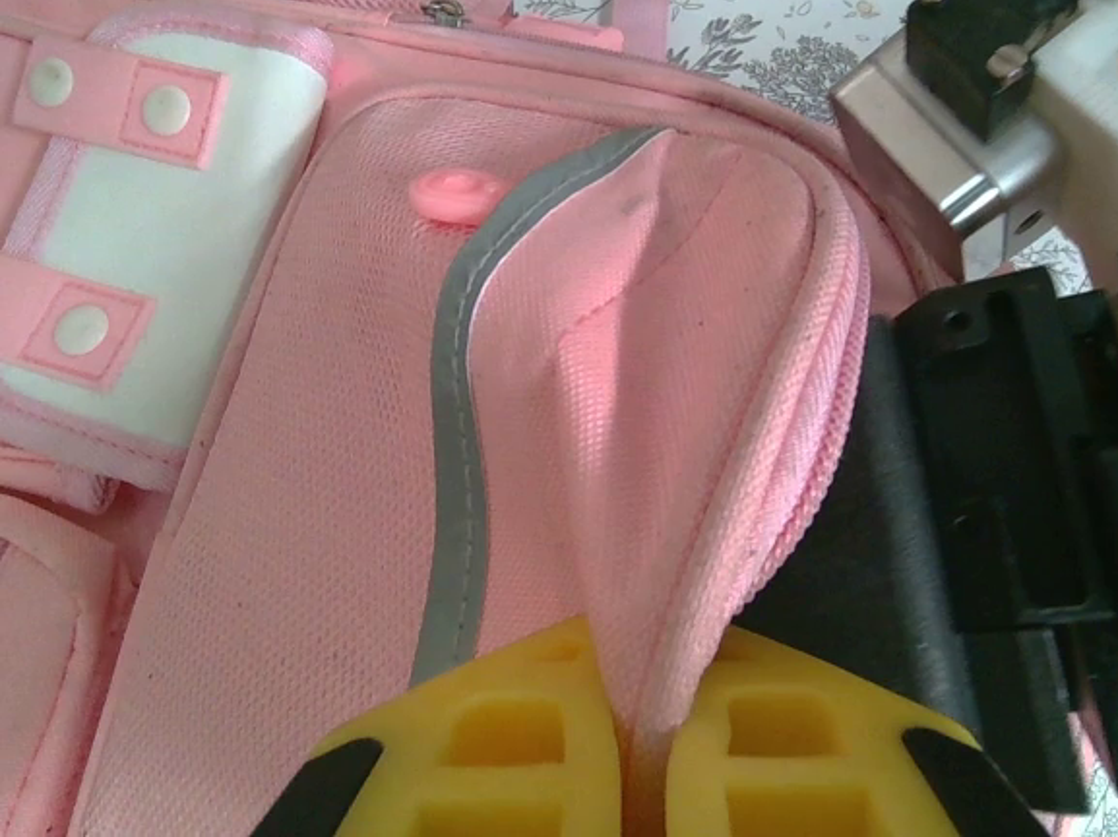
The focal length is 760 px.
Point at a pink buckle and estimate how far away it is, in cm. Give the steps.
Pixel: (70, 328)
Edge pixels: (49, 374), (78, 278)
Apparent size = √((78 - 49)² + (374 - 278)²) = 100 px
True size ≈ 2.4 cm
Depth = focal length × true size / apparent size = 760 × 2.4 / 100 = 18.2 cm
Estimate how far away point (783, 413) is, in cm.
8.2
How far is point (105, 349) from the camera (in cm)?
17.7
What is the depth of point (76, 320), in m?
0.18
